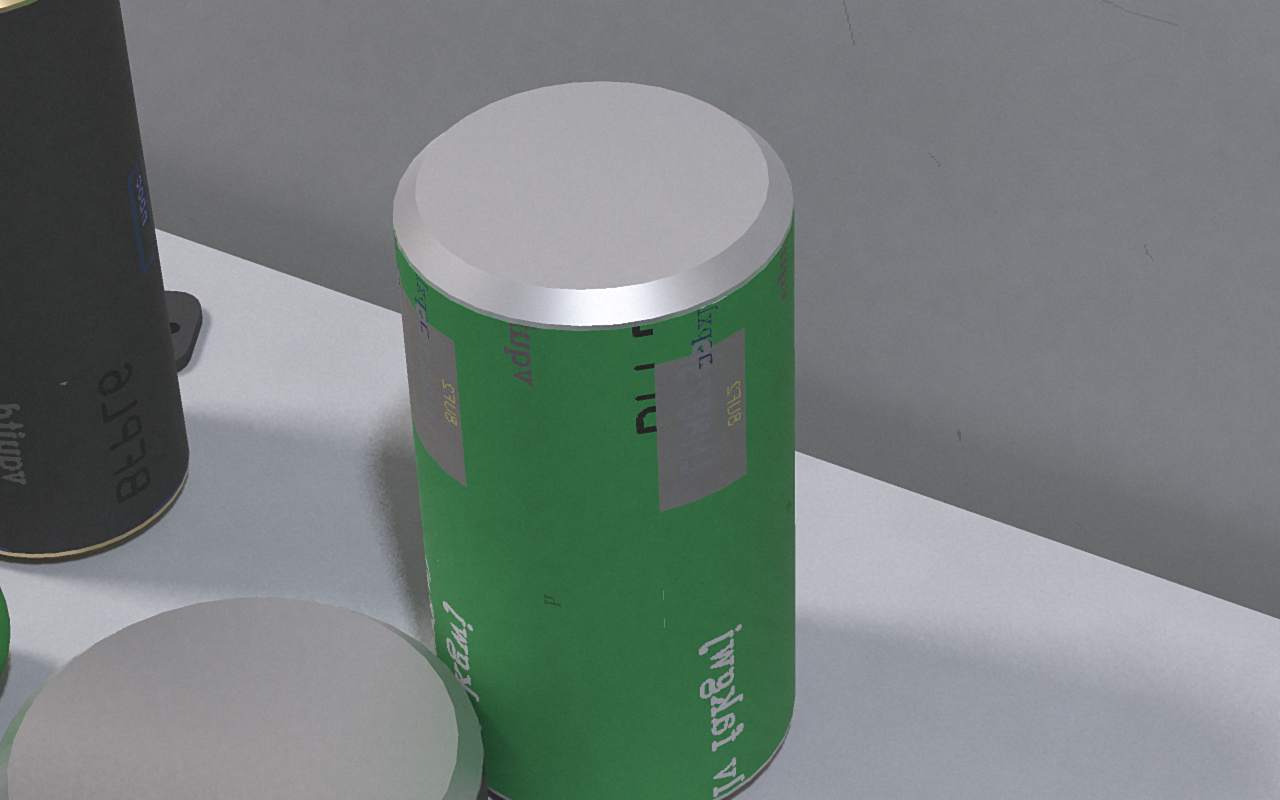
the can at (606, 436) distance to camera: 539 millimetres
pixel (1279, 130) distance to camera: 595 millimetres
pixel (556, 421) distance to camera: 538 millimetres
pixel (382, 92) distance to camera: 709 millimetres
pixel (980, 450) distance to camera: 679 millimetres
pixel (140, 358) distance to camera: 643 millimetres
